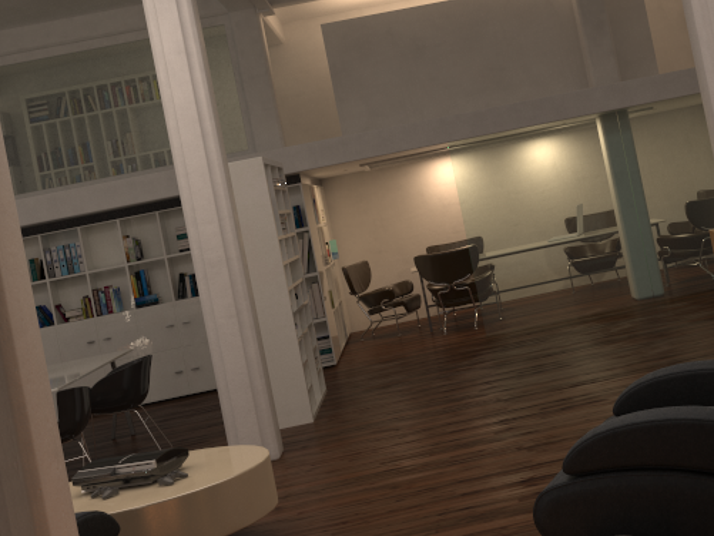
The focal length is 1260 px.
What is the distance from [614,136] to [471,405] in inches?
247

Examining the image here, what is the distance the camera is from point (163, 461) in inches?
321

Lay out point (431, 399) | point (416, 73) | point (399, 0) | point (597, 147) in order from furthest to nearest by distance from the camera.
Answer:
1. point (399, 0)
2. point (416, 73)
3. point (597, 147)
4. point (431, 399)

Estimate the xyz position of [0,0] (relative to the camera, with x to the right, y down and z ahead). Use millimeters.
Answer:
(-4309, -3256, 15641)

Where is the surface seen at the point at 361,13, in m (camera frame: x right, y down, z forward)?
(0.06, -4.30, 21.24)

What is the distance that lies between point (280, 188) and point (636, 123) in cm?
545

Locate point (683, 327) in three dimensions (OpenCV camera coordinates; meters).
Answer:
(3.63, 0.67, 13.91)

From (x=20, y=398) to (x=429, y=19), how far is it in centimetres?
1376

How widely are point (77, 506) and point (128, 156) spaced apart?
10.4 meters

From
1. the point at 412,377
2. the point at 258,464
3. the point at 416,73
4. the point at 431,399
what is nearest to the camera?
the point at 258,464

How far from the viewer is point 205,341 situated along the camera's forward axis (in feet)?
56.3

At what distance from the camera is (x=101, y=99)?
17.7m

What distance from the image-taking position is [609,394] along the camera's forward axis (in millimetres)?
10895

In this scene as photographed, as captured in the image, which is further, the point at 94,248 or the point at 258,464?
the point at 94,248

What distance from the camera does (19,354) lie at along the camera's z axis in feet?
16.1

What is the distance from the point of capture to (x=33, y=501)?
487 centimetres

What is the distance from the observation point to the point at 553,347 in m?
14.5

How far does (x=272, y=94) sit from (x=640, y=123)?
505 cm

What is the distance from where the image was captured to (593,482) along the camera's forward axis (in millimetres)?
5682

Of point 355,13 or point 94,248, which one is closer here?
point 94,248

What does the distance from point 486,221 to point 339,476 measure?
24.7ft

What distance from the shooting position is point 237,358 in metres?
11.2
